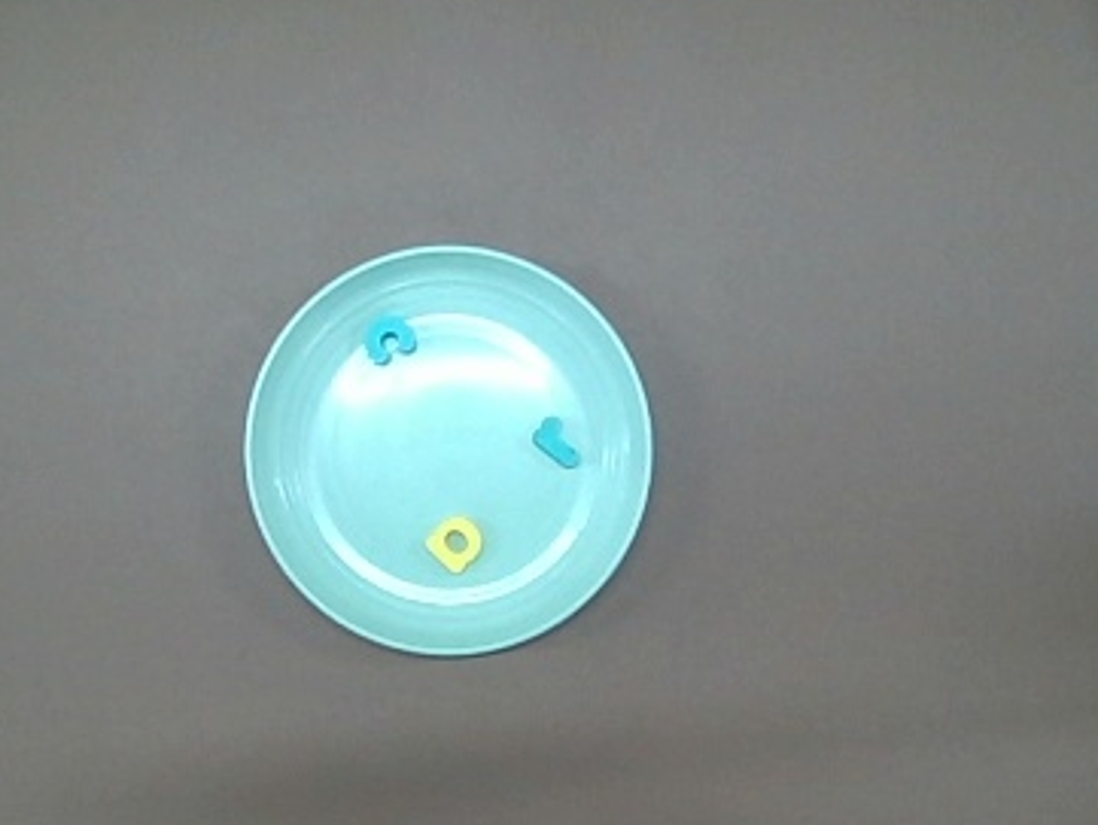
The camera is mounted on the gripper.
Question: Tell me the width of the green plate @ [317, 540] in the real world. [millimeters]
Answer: 198 millimeters.

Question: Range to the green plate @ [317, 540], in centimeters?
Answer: 58.6 centimeters.

